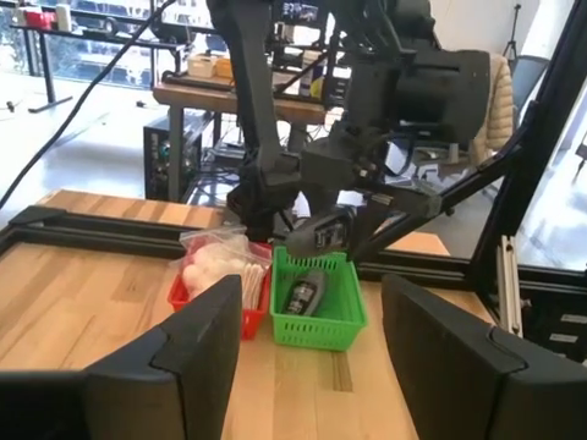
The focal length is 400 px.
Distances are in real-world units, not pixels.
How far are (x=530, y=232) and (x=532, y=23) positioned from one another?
2.154 m

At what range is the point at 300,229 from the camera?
1.355ft

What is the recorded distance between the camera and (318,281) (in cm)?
51.6

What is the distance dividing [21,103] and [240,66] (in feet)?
14.551

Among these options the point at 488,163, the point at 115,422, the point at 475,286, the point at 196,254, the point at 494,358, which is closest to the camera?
the point at 115,422

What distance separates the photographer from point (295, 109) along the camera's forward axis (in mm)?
1771

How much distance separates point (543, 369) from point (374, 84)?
34.8 centimetres

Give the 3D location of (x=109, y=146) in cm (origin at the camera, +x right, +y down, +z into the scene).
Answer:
(-158.8, -63.7, 335.8)

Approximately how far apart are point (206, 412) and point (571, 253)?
10.640 ft

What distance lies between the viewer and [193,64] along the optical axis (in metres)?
2.018

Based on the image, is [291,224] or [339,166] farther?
[291,224]

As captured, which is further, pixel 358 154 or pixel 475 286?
pixel 475 286

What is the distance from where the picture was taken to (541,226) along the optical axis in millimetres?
3027

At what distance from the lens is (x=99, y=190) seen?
2619 mm

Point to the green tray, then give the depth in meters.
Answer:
(317, 300), 0.490 meters

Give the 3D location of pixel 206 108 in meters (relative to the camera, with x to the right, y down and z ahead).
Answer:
(-0.397, -0.505, 1.781)

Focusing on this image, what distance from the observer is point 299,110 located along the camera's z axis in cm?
176.9

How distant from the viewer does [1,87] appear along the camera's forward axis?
4.177 meters
